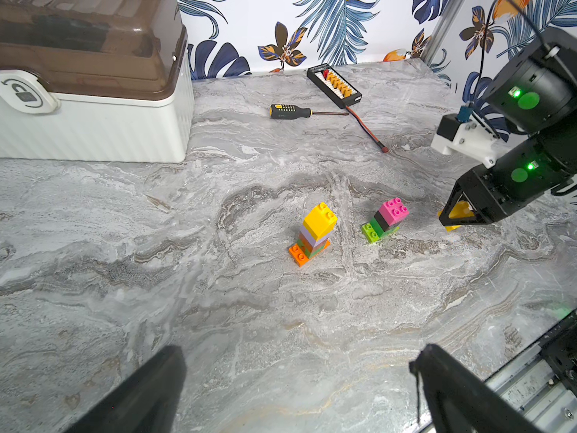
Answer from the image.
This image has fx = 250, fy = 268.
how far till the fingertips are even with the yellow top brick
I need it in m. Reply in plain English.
To be level with the yellow top brick, the gripper must still advance 0.237 metres.
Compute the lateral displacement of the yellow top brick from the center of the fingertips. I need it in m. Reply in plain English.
I need to move sideways to line up with the yellow top brick, and the move is 0.023 metres to the right.
